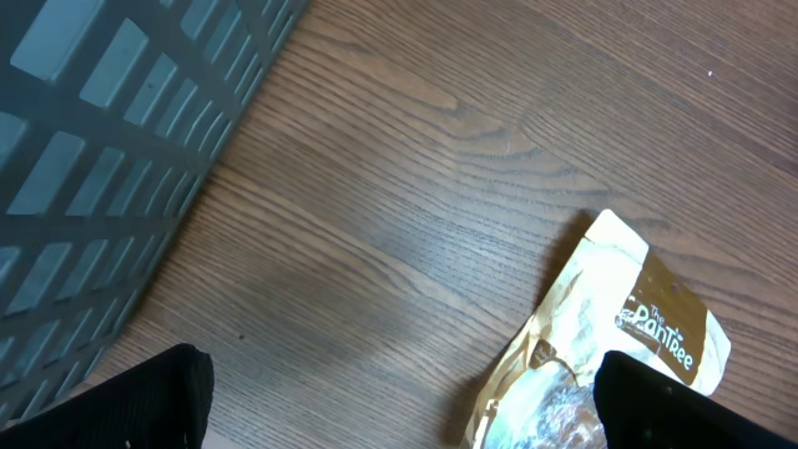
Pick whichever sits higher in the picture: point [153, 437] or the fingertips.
the fingertips

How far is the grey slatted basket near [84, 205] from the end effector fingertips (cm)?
13.1

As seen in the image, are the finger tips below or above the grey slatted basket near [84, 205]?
below

